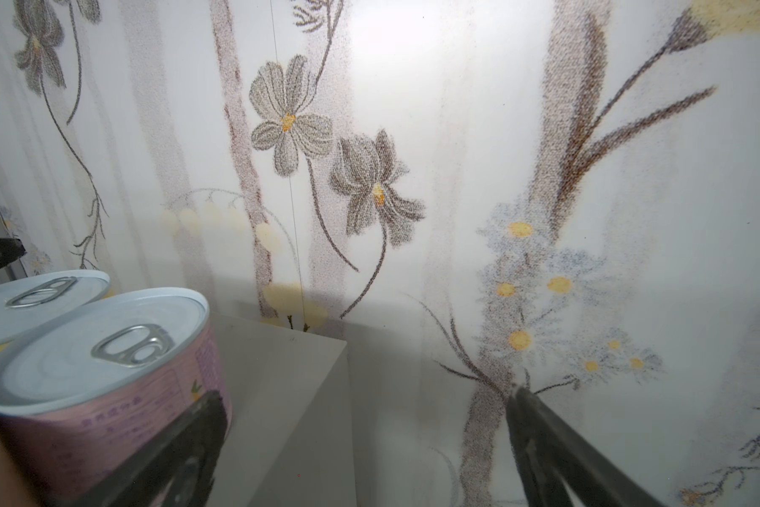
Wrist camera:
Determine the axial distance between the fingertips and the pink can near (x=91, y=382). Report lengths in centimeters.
0.9 centimeters
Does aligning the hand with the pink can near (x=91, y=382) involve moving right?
no
